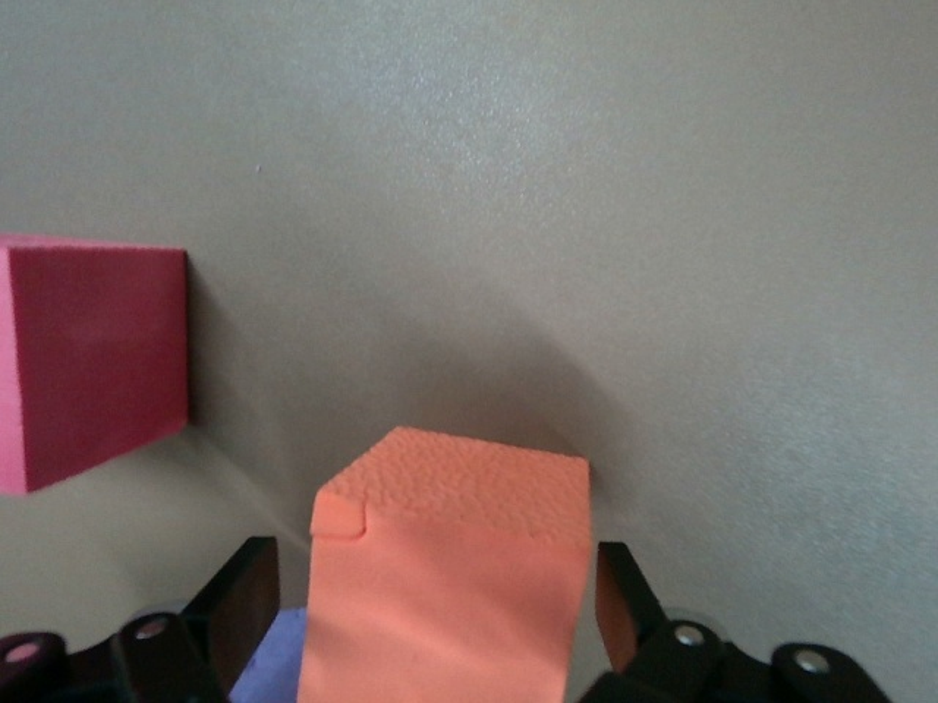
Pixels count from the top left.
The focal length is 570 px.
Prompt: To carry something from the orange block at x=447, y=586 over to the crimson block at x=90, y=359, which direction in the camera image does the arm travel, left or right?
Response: left

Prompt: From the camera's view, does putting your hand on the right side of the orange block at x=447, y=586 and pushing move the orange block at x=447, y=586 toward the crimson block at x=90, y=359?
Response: yes

